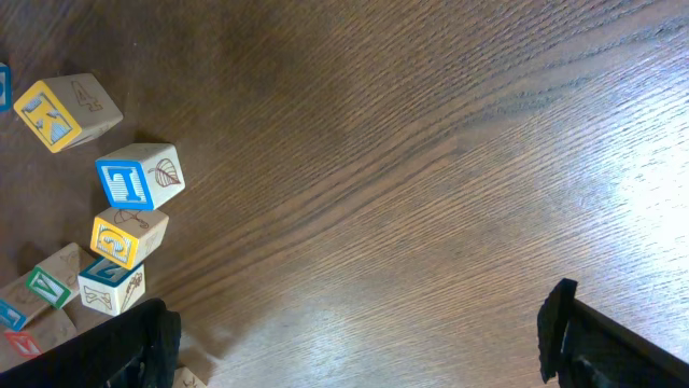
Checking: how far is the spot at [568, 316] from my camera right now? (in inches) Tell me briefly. From where the picture was taken, the spot at [568, 316] is about 3.2 in away.
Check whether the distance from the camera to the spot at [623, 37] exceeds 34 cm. No
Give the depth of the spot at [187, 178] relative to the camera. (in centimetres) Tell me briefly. The spot at [187, 178] appears at a camera distance of 22.2 cm.
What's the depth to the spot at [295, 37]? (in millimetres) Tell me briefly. The estimated depth of the spot at [295, 37] from the camera is 172 mm.
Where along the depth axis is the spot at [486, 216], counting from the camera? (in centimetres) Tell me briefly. The spot at [486, 216] appears at a camera distance of 19.2 cm.
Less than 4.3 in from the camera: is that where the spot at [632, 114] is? No
